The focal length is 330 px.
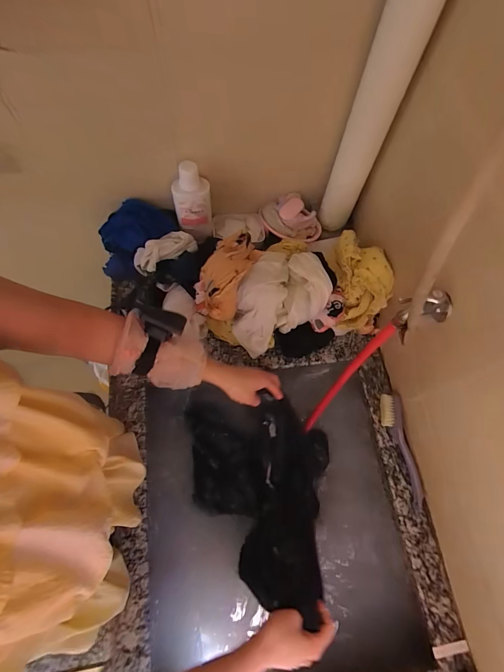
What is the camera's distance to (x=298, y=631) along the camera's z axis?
480 millimetres

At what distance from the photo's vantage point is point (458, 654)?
54.9cm

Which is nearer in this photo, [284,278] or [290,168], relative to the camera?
[284,278]

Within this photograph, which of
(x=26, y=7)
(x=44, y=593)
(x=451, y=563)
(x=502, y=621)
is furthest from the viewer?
(x=451, y=563)

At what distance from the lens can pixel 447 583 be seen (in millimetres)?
598

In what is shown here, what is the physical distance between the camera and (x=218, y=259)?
2.014ft

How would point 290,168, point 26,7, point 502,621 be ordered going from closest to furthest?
point 26,7
point 502,621
point 290,168

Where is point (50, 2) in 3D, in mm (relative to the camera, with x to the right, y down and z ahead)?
(-263, -437, 432)

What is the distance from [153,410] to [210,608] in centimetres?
42.8

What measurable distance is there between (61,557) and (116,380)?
1.298ft

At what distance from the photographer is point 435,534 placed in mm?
616

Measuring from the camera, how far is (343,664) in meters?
0.605

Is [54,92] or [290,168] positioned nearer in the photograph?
[54,92]

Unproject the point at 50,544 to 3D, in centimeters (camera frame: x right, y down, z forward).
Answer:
(-19.1, 19.8, 31.3)

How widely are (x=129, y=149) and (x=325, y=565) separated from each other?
92.6 cm

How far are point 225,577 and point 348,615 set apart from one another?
0.252 metres

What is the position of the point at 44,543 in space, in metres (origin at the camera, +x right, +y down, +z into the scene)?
(-0.193, 0.193, 0.307)

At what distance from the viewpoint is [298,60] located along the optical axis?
1.641 feet

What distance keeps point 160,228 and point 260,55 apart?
36.4 cm

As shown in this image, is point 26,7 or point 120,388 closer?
point 26,7

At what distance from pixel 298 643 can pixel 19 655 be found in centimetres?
35.0

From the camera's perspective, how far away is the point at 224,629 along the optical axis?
2.055 feet

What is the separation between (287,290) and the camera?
25.44 inches
